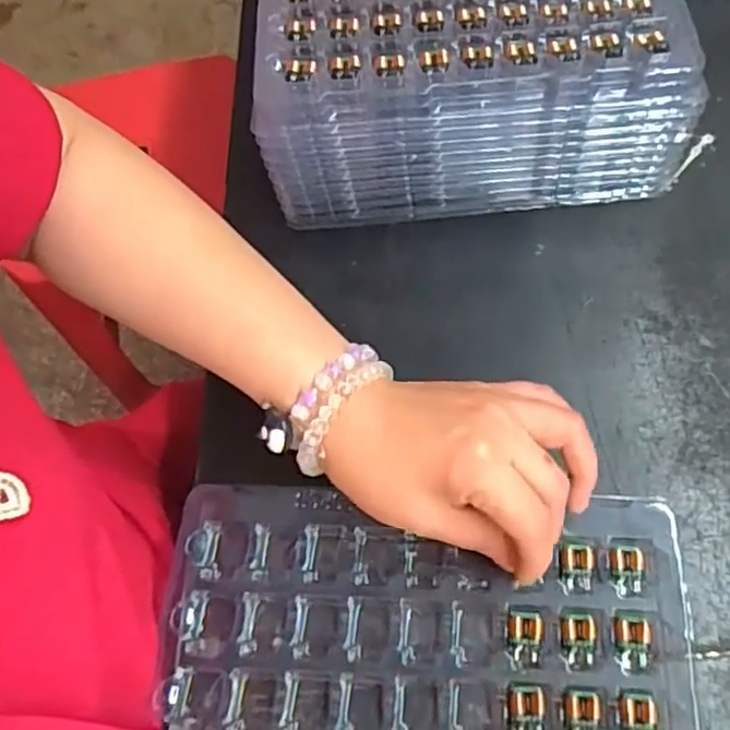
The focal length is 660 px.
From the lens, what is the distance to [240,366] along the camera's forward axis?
1.016 ft

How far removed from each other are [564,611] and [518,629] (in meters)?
0.022

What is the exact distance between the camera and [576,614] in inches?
11.96

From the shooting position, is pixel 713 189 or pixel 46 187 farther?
pixel 713 189

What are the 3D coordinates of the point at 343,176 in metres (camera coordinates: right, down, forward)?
(-0.009, -0.112, 0.382)

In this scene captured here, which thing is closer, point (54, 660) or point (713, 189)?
point (54, 660)

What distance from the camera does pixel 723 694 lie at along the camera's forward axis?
0.946ft

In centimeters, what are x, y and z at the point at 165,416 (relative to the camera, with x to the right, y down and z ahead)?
(-13.3, 3.2, 49.0)

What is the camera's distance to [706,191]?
1.293 ft

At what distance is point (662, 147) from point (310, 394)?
0.815 ft

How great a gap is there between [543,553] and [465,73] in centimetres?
24.1

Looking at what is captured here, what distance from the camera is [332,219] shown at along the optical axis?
414mm

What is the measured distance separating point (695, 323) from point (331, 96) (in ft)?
0.786

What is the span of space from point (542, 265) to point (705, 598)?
0.650 ft

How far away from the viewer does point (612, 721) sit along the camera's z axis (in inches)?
11.24

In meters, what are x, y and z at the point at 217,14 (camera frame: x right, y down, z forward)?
(-0.332, -0.834, 1.554)

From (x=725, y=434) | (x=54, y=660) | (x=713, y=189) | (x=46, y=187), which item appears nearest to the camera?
(x=54, y=660)

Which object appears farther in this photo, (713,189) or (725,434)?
(713,189)

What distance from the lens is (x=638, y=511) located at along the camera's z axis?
1.012 ft

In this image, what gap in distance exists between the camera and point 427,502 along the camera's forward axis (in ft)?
0.920

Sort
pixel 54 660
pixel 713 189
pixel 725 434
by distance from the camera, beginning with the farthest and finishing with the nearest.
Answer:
1. pixel 713 189
2. pixel 725 434
3. pixel 54 660

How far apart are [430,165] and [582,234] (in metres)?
0.107

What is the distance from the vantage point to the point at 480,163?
0.372m
